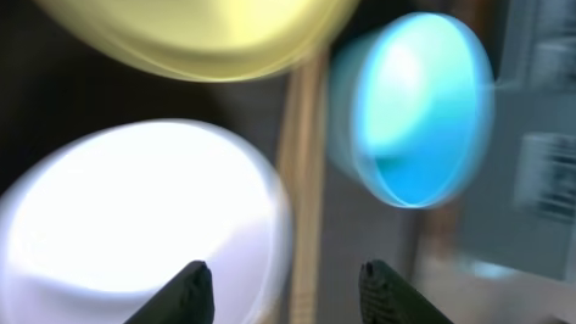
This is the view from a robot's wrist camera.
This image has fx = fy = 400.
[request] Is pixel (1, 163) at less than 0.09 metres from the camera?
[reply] no
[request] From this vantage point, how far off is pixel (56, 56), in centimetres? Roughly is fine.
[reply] 17 centimetres
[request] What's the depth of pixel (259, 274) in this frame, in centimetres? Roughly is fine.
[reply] 22 centimetres
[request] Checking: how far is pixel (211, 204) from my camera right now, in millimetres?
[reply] 219 millimetres
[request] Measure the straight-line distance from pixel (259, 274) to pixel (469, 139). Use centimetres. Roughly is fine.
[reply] 17 centimetres
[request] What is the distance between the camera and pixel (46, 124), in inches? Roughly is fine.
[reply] 7 inches
